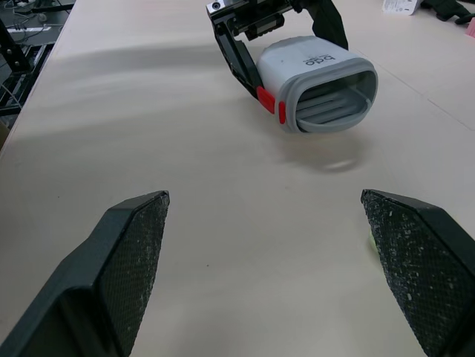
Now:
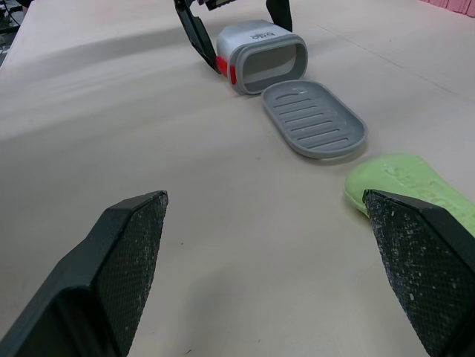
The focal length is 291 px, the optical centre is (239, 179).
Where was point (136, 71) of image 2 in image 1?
[175, 75]
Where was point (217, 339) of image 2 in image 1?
out of view
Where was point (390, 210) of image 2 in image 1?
on the gripper
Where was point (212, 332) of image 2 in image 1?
out of view
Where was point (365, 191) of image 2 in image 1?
on the gripper
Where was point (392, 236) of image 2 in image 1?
on the gripper
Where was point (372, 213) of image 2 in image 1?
on the gripper
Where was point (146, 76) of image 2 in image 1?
[184, 82]
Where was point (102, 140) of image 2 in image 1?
[137, 144]
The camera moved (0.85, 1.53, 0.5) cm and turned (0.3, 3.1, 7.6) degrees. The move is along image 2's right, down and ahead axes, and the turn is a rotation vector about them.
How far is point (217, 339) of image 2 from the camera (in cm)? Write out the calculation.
In image 1: out of view, so can't triangulate
Depth by eye ~ 11.4 cm
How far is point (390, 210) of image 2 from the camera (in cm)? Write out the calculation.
In image 1: it moves with the camera, so can't triangulate
Depth by eye ~ 8.5 cm
